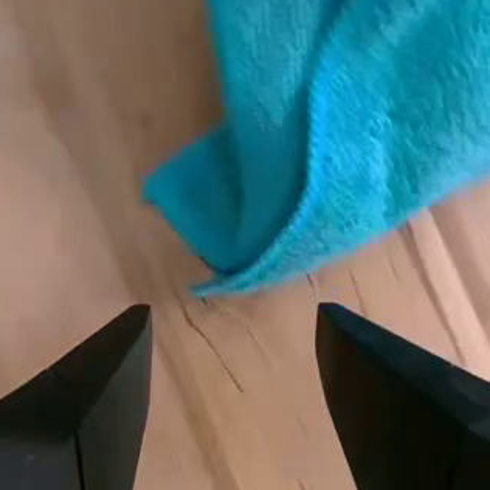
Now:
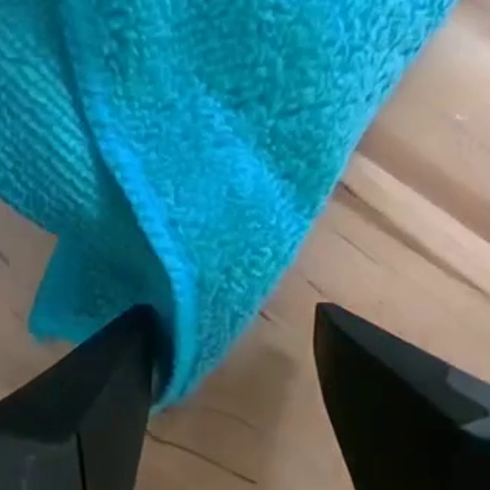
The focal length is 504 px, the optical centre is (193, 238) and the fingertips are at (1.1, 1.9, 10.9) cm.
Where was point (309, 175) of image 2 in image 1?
[405, 194]
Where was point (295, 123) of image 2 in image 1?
[422, 153]
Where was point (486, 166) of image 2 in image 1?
out of view
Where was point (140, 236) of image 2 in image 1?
[301, 153]
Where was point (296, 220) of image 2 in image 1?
[381, 220]
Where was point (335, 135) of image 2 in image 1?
[438, 180]
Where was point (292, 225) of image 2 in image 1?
[378, 225]
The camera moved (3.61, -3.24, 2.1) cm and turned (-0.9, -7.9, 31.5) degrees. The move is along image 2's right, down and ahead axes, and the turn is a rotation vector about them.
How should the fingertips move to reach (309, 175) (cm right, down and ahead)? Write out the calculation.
In image 1: (405, 194)
Lens distortion: small
Corrected for the turn = (405, 194) rotated by (0.9, 7.9, -31.5) degrees = (428, 52)
Disparity in y = 52 − 175 = -123 px
Pixels from centre = 52 − 238 = -186 px
Depth = (focal length × move down − pixels from centre × move ahead) ÷ disparity = (504 × (-3.24) − (-186) × 2.1) ÷ (-123) = (-1632.96 − (-390.6)) ÷ (-123) = -1242.36 ÷ (-123) = 10.1 cm
Right of the camera = (x − centre x) × depth ÷ focal length = (309 − 193) × 10.1 ÷ 504 = 2.3 cm
Down from the camera = (y − centre y) × depth ÷ focal length = (175 − 238) × 10.1 ÷ 504 = -1.3 cm
Offset = (right, down, depth) − fingertips = (2.3, -1.3, 10.1) − (1.1, 1.9, 10.9) = (1.2, -3.2, -0.8) cm
Would the fingertips close on that exact spot? no
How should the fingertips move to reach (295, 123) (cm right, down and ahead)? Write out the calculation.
In image 1: (422, 153)
Lens distortion: small
Corrected for the turn = (422, 153) rotated by (0.9, 7.9, -31.5) degrees = (421, 5)
Disparity in x = 421 − 295 = 126 px
Pixels from centre = 421 − 193 = 228 px
Depth = (focal length × move right − pixels from centre × move ahead) ÷ disparity = (504 × 3.61 − 228 × 2.1) ÷ 126 = (1819.44 − 478.8) ÷ 126 = 1340.64 ÷ 126 = 10.6 cm
Right of the camera = (x − centre x) × depth ÷ focal length = (295 − 193) × 10.6 ÷ 504 = 2.1 cm
Down from the camera = (y − centre y) × depth ÷ focal length = (123 − 238) × 10.6 ÷ 504 = -2.4 cm
Offset = (right, down, depth) − fingertips = (2.1, -2.4, 10.6) − (1.1, 1.9, 10.9) = (1.0, -4.3, -0.3) cm
Would the fingertips close on that exact spot? no
